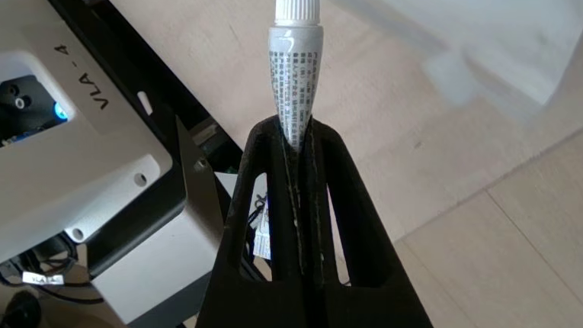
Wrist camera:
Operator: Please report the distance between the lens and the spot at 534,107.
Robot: 17.1 cm
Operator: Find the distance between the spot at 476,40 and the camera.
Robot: 16.9 cm
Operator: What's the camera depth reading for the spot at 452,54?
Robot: 17.3 cm
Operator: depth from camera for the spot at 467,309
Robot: 110.0 cm
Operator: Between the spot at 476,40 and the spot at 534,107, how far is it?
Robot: 3.0 cm
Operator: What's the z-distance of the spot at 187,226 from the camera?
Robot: 38.4 cm
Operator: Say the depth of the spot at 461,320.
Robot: 111.8 cm
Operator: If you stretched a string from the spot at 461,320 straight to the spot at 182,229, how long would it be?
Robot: 91.1 cm
